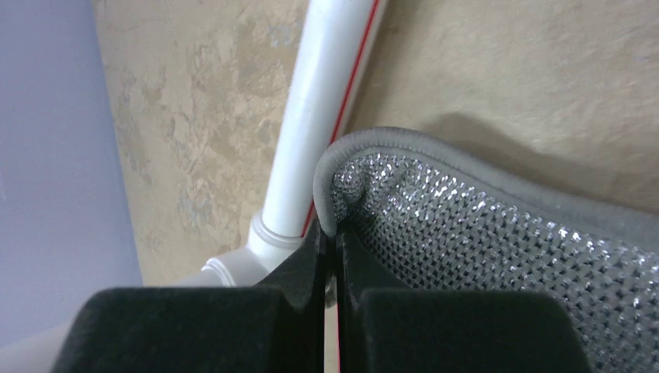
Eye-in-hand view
(1) How far from the camera would you say the point at (290, 174) is?
A: 7 cm
B: 55 cm
C: 28 cm
D: 14 cm
Solution: D
(2) Can you tell how far the white pipe seen at (311, 116) is from the camera?
A: 13 cm
B: 6 cm
Solution: A
(3) Compute the depth of the point at (221, 100) in camera coordinates.
A: 8 cm
B: 22 cm
C: 14 cm
Solution: B
(4) Compare the depth of the point at (106, 72) and the point at (197, 161); which is closer to the camera?
A: the point at (106, 72)
B: the point at (197, 161)
Solution: B
